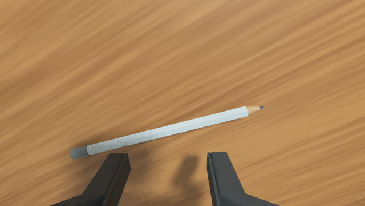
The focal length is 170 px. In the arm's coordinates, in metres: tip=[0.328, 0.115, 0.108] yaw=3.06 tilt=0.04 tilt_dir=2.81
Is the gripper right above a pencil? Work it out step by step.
Pencil: pixel (164, 131)
Where the gripper would land: (169, 131)
Error right in the picture ≈ -0.003 m
Error up in the picture ≈ 0.005 m
Picture right, in the arm's axes = (cos(yaw), sin(yaw)) = (cos(3.06), sin(3.06)) = (-0.997, 0.082)
Picture up, in the arm's axes = (-sin(yaw), cos(yaw)) = (-0.082, -0.997)
Move = error right × picture right + error up × picture up = -0.003 × (-0.997, 0.082) + 0.005 × (-0.082, -0.997) = (0.003, -0.005) m
Goal = tip + move = (0.328, 0.115) + (0.003, -0.005) = (0.331, 0.110) m
Distance to move = √(0.003² + (-0.005)²) = 0.006 m
Lined up (within 0.02 m)? 0.006 < 0.02, so yes
